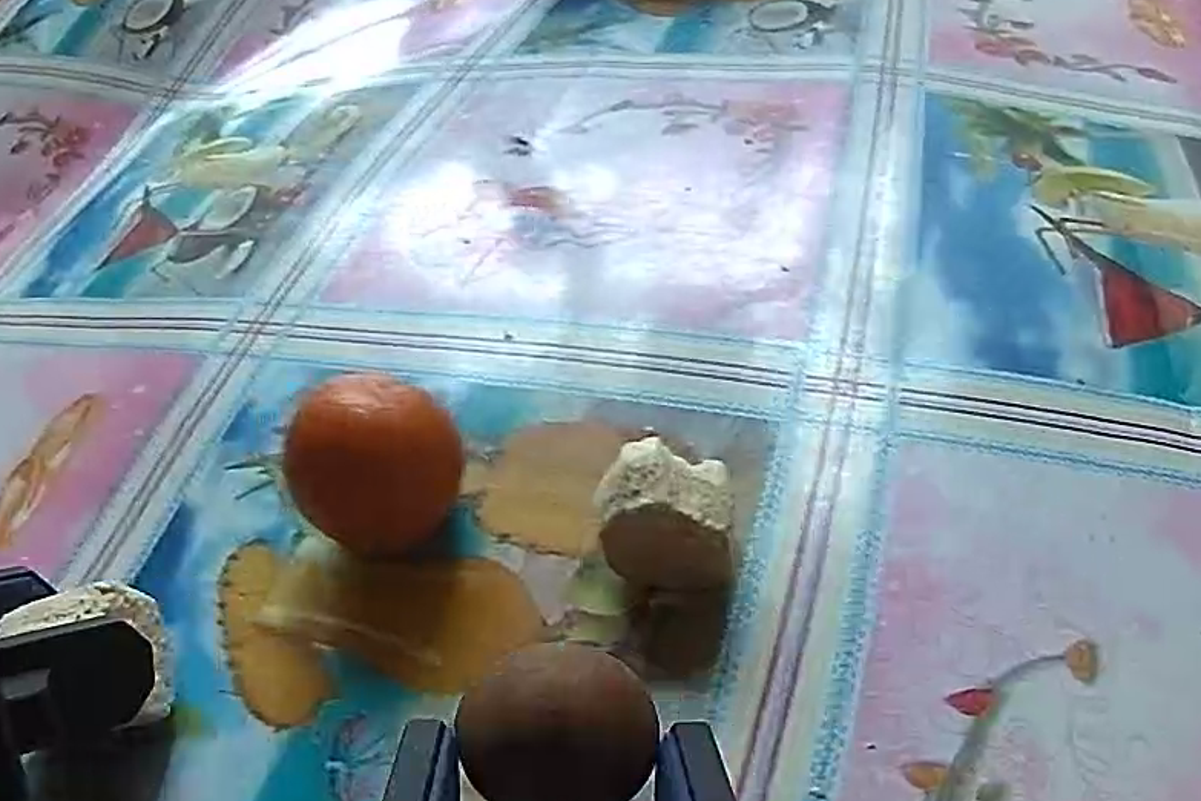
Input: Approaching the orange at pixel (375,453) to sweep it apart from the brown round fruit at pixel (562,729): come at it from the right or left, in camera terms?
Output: right
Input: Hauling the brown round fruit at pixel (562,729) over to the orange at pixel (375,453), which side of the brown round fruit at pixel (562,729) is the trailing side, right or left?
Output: right
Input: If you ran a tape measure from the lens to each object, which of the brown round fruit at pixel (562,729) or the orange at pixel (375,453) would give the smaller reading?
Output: the brown round fruit
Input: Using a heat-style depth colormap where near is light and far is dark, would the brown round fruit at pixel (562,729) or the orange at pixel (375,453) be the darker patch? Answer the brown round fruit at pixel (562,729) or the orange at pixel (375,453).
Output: the orange
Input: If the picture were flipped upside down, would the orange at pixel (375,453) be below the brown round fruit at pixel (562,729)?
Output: yes
